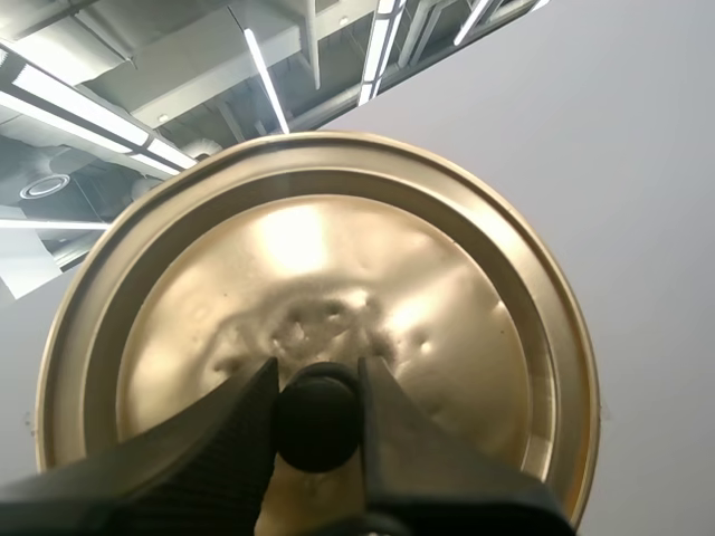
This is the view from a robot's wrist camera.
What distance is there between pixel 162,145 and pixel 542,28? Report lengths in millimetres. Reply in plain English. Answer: The 3D distance between pixel 162,145 and pixel 542,28 comes to 2999 mm.
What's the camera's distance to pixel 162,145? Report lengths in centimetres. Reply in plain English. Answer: Looking through the camera, pixel 162,145 is about 288.1 cm away.
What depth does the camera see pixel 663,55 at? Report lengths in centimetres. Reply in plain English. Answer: The range from the camera to pixel 663,55 is 35.6 cm.
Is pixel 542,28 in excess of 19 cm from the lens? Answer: Yes
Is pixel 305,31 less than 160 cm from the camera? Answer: No
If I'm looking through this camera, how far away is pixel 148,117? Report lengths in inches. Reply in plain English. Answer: The distance from the camera to pixel 148,117 is 107.7 in.
